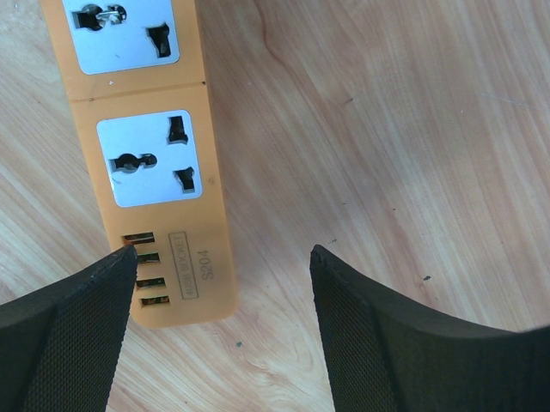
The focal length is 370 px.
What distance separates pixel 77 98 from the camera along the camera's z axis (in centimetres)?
12.0

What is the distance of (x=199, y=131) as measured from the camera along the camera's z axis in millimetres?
132

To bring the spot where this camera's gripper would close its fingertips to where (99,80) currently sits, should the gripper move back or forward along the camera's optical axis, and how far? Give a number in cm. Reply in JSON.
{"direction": "back", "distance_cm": 2.8}

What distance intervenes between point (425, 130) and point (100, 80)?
5.52 inches

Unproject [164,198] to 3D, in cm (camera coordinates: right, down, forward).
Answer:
(-4.3, -0.3, 14.0)

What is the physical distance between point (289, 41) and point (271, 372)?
0.184 metres

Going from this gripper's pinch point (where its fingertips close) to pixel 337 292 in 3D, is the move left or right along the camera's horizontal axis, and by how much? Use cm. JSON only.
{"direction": "right", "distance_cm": 3.9}

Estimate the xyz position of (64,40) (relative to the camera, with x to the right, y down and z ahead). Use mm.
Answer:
(-69, -54, 113)

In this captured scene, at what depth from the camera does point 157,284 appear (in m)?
0.156

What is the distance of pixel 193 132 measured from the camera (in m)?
0.132

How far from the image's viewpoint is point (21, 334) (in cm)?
6.5

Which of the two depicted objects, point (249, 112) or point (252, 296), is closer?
point (249, 112)

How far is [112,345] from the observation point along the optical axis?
4.44 inches

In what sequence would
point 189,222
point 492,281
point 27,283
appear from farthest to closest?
point 492,281 → point 27,283 → point 189,222

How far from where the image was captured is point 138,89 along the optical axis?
12.3 centimetres

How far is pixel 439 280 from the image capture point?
0.697 feet

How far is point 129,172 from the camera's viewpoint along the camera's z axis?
0.134 metres

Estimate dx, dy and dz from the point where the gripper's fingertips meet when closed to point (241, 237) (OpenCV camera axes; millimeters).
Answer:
(4, -3, 38)

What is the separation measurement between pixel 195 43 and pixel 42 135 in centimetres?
8.5

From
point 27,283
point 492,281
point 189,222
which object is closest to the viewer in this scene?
point 189,222

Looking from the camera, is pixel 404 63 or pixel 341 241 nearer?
pixel 404 63

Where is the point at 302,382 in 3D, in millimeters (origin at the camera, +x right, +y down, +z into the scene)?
(17, 109, 231)

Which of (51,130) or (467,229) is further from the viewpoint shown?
(467,229)

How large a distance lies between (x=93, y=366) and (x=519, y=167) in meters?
0.203

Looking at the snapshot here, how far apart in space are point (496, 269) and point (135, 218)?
192 mm

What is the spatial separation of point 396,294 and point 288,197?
0.091 m

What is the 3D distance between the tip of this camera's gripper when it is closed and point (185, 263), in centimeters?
1.8
